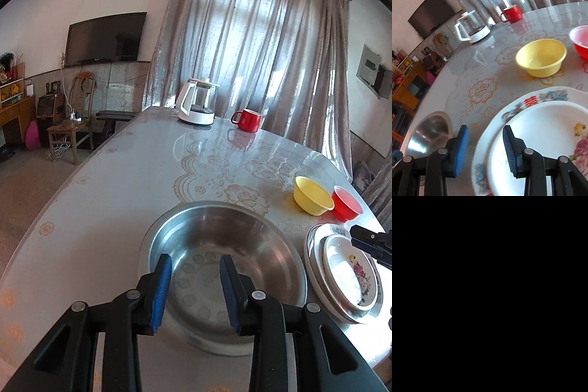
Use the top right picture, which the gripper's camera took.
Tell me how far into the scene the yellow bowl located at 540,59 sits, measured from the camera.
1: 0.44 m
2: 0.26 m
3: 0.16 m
2
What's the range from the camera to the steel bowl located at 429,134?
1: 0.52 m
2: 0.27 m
2
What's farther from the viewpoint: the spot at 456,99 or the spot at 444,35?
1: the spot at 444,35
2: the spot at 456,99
1
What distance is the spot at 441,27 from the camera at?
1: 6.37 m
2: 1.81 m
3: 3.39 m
2
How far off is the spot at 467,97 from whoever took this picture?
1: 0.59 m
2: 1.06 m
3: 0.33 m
3
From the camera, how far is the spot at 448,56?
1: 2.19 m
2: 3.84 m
1
